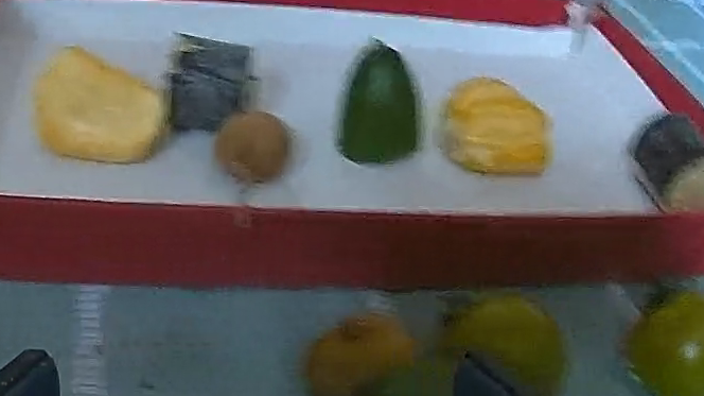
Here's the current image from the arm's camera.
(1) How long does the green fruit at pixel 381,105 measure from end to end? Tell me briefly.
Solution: Somewhere around 4.5 centimetres.
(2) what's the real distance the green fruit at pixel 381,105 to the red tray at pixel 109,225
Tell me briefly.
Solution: They're about 12.5 centimetres apart.
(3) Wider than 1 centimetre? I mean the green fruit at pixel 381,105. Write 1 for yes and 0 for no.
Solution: 1
